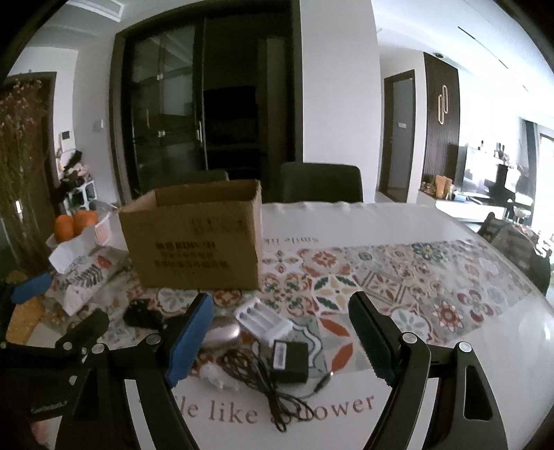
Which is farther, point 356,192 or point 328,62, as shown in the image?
point 328,62

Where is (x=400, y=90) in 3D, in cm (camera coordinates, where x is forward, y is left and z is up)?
(234.4, -186.8, 230.4)

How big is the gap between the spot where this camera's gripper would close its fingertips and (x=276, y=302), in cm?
20.2

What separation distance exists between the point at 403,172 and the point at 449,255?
9.725ft

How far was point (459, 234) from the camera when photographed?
20.09 inches

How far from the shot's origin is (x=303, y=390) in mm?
193

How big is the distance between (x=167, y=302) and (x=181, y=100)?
158.8cm

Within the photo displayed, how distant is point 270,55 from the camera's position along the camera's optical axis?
121.2 centimetres

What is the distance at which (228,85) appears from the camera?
4.200ft

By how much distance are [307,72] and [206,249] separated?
4.690ft

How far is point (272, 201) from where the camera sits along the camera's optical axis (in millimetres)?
1795

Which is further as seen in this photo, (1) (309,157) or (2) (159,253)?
(1) (309,157)

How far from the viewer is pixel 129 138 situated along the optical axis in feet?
4.335

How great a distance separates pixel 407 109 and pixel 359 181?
8.749 feet

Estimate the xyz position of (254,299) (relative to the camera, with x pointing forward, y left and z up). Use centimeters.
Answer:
(30.5, 3.8, -9.0)

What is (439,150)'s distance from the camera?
203.3cm

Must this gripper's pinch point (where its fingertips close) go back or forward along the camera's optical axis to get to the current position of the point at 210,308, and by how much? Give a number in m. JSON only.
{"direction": "back", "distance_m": 0.026}

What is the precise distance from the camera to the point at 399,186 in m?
2.925

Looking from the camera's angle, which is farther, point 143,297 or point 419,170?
point 419,170

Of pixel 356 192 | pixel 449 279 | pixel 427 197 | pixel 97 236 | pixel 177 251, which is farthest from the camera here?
pixel 427 197

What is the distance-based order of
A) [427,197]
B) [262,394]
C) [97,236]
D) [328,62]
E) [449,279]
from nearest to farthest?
1. [262,394]
2. [449,279]
3. [97,236]
4. [328,62]
5. [427,197]

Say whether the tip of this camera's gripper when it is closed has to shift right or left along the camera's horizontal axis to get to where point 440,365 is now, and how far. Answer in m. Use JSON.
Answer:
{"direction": "right", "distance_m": 0.060}

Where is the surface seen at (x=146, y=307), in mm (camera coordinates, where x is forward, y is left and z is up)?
(259, 198, -102)

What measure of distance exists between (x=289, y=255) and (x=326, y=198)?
0.505m

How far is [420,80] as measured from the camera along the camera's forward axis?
1.729m

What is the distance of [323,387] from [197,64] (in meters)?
1.848

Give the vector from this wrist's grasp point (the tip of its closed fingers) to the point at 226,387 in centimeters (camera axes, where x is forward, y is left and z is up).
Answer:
(5.0, 5.7, -12.0)
